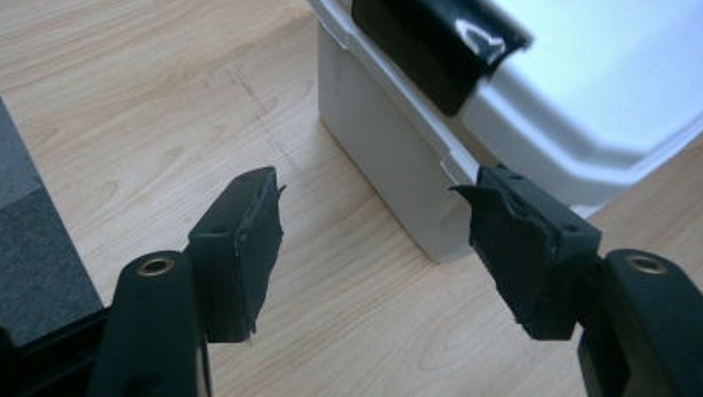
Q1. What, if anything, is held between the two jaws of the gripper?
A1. Nothing

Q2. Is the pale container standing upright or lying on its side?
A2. The container is standing upright.

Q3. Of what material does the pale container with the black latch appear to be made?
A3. The container appears to be made of plastic.

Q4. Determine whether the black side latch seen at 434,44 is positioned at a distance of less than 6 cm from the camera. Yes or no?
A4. No

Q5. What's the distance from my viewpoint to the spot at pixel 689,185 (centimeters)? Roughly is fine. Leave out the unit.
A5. 32

